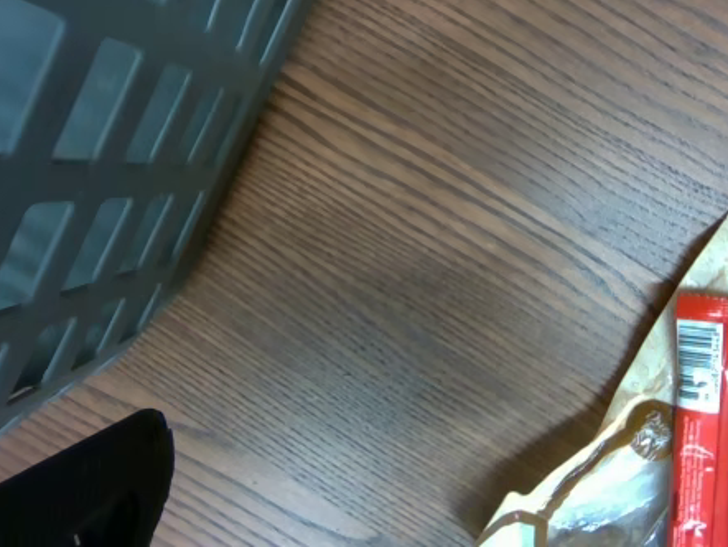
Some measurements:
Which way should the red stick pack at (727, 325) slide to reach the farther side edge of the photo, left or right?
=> left
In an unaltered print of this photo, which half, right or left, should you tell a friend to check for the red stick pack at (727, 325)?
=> right
